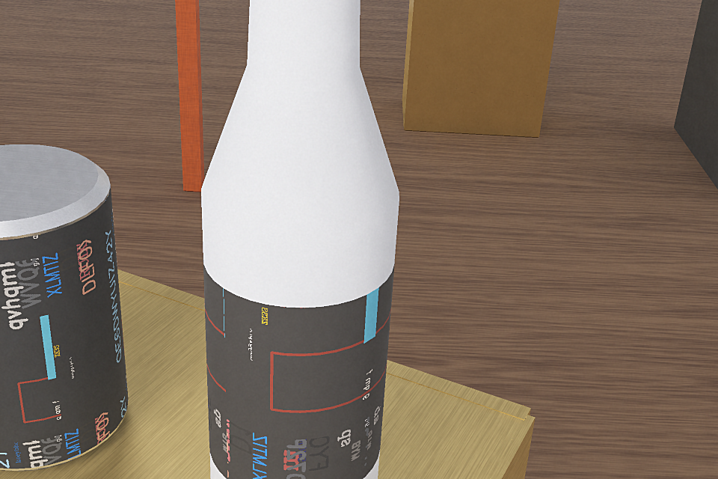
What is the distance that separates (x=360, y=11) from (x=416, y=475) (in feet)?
12.66

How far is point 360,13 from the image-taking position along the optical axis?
4.07 m

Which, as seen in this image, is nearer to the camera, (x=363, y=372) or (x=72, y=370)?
(x=363, y=372)

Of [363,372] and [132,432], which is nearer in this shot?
[363,372]

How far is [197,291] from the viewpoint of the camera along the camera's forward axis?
81.89 inches

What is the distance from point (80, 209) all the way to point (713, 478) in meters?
1.54

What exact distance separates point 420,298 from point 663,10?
283.7cm

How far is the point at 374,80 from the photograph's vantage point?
10.934ft

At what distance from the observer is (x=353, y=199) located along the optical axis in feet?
0.88

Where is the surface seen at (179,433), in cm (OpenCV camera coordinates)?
(-7.5, 8.1, 39.8)

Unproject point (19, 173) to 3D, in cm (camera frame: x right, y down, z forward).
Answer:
(-12.6, -2.5, 35.6)

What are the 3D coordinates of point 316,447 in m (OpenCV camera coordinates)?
(-0.013, 0.066, 0.303)

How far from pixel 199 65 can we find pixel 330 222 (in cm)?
217.1

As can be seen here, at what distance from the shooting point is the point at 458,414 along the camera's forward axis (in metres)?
0.42

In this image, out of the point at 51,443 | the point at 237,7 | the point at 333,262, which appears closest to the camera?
the point at 333,262

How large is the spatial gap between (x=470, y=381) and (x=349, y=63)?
1.63 metres

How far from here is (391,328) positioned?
1990 mm

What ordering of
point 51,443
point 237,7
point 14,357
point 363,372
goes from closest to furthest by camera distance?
point 363,372 < point 14,357 < point 51,443 < point 237,7

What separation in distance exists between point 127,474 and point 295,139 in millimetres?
181

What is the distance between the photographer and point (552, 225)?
2.44m

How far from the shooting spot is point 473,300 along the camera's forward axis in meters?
2.10

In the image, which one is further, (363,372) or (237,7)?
(237,7)

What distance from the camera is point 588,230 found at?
2424 millimetres
